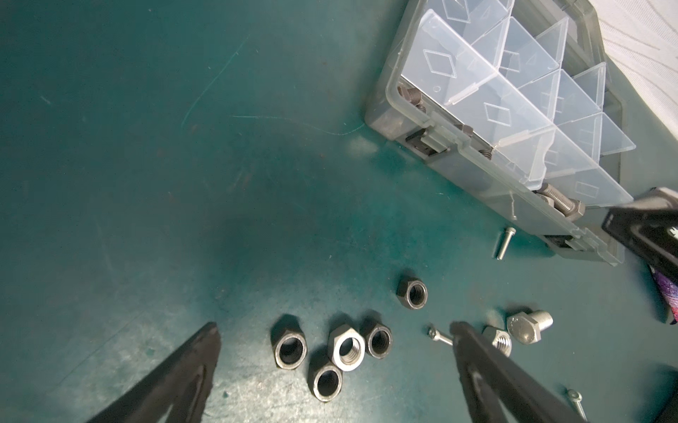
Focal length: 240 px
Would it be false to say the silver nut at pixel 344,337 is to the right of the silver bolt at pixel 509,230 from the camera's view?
Yes
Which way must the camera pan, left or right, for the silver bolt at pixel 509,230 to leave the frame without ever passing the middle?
Left
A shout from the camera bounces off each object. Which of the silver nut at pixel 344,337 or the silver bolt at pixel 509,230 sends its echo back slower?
The silver bolt
